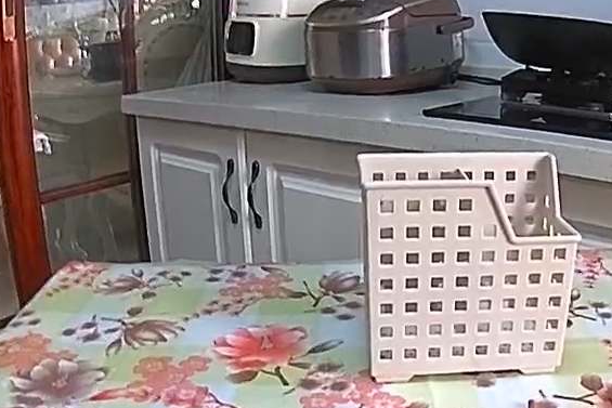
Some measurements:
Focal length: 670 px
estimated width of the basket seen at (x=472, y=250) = 14.4 centimeters
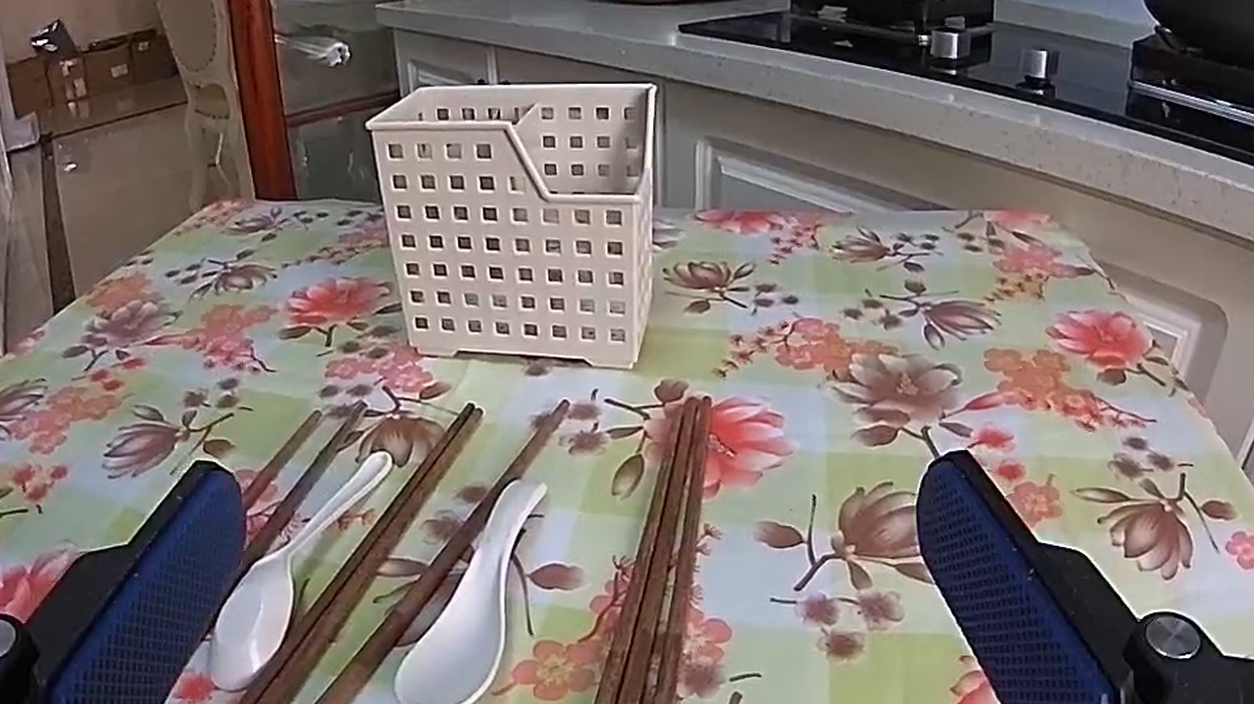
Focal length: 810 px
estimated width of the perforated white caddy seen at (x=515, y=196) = 14.8 centimeters
